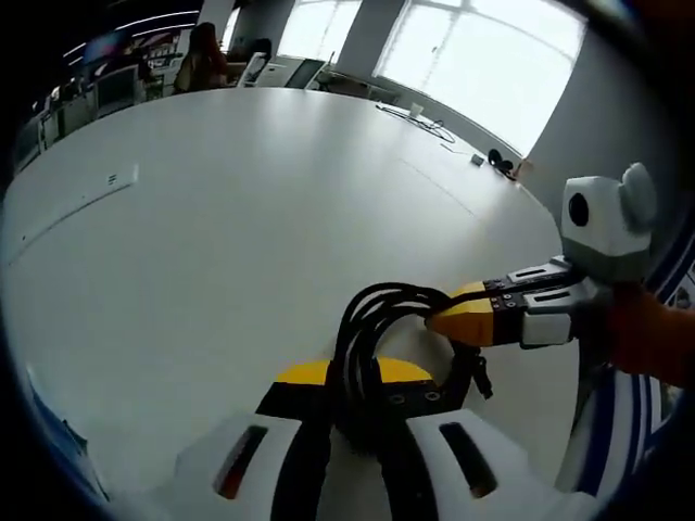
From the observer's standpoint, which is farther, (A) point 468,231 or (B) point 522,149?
(B) point 522,149

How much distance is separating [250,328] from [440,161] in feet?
1.941

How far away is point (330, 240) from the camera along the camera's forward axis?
0.667 feet

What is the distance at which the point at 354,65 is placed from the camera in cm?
194.2

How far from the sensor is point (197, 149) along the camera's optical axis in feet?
0.792

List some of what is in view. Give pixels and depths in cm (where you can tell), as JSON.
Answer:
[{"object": "black cable", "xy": [375, 326]}, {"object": "white table", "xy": [250, 217], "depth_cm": 19.0}]

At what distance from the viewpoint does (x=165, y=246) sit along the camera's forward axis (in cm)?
13.8

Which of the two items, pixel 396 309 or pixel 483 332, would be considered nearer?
pixel 483 332

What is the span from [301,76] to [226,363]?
1.300m

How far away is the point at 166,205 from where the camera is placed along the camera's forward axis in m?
0.163

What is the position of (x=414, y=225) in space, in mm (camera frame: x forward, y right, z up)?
(268, 73, 40)

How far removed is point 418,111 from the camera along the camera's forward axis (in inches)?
43.01

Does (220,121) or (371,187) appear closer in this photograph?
(371,187)

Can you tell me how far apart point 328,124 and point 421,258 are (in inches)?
15.65

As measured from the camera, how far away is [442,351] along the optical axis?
161 mm

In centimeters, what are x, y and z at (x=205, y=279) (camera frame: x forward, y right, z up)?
(13.7, -10.4, -1.5)

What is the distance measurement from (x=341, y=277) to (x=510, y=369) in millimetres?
190

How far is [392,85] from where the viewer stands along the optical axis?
5.920 ft
